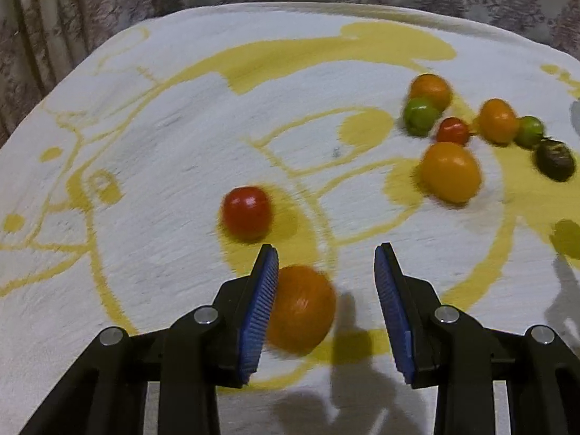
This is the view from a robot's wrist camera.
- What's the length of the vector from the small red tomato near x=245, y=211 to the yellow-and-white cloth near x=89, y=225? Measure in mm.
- ~108 millimeters
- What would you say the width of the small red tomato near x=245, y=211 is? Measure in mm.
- ~27 millimeters
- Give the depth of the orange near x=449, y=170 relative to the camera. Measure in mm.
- ~192 millimeters
